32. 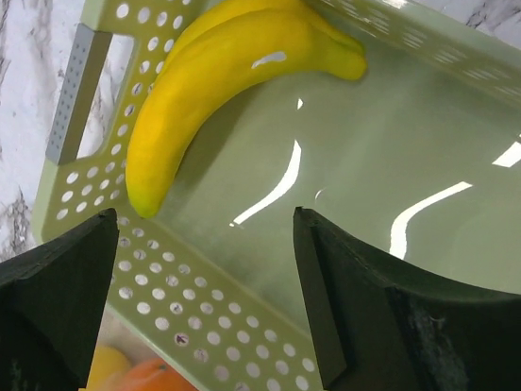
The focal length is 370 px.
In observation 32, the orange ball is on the left.
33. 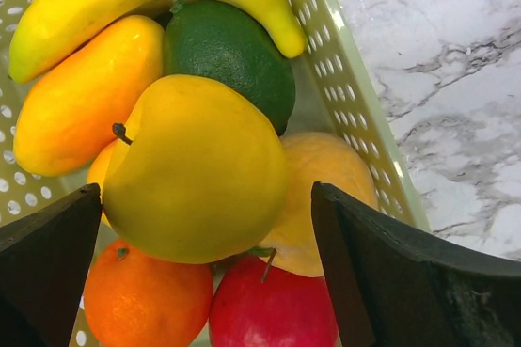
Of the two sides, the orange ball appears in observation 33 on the left.
